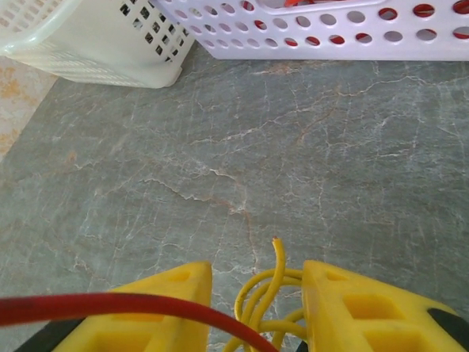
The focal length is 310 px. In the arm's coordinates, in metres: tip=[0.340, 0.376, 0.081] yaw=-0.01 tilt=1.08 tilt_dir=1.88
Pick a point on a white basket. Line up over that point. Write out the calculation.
White basket: at (73, 24)
Going straight down, the gripper lands at: (326, 297)
Offset right in the image ≈ -0.098 m
Offset up in the image ≈ 0.140 m
Image right, in the arm's axes = (cos(yaw), sin(yaw)) = (cos(-0.01), sin(-0.01)) = (1.000, -0.010)
Image up, in the arm's axes = (-sin(yaw), cos(yaw)) = (0.010, 1.000)
Move = offset right × image right + offset up × image up = -0.098 × (1.000, -0.010) + 0.140 × (0.010, 1.000) = (-0.097, 0.141) m
New position = tip + move = (0.340, 0.376) + (-0.097, 0.141) = (0.243, 0.517) m
Distance to move = √((-0.097)² + 0.141²) = 0.171 m
Lined up before moving (within 0.02 m)? 0.171 ≥ 0.02, so no
